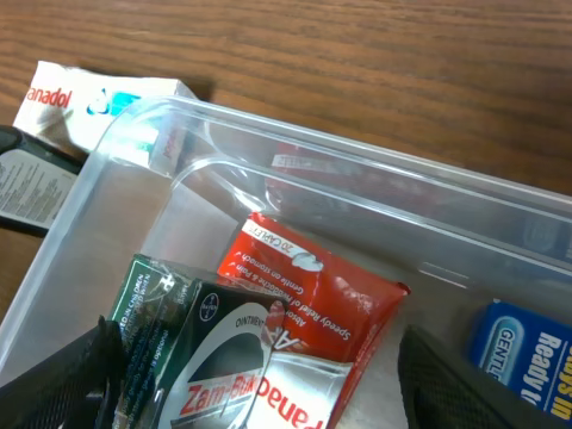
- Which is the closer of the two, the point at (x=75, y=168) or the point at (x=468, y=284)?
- The point at (x=468, y=284).
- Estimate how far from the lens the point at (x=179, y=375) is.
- 8.7 cm.
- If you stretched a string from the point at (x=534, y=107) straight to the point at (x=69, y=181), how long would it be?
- 23.9 cm.
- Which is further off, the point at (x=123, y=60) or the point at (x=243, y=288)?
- The point at (x=123, y=60).
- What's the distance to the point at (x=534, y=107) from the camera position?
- 18.0 cm.
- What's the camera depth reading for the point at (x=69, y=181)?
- 21.2 cm.
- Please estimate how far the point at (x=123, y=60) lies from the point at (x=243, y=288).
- 22.0 cm.
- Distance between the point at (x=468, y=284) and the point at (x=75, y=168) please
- 21.2 cm.
